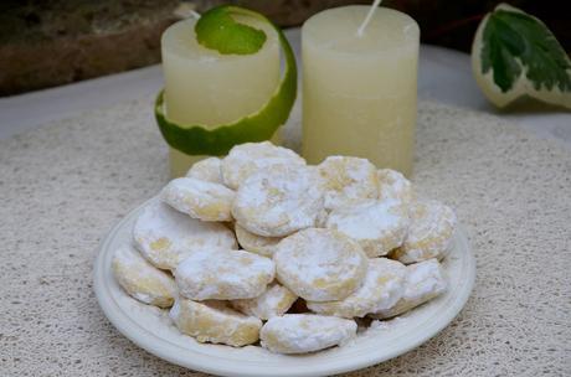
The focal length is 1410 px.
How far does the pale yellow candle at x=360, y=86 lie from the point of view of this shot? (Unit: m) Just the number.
0.696
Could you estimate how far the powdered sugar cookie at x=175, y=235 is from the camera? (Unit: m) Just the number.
0.606
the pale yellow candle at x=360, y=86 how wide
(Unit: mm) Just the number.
57
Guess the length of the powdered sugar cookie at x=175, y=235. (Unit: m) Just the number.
0.044
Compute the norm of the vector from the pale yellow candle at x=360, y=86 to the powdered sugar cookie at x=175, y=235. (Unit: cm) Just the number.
14.2
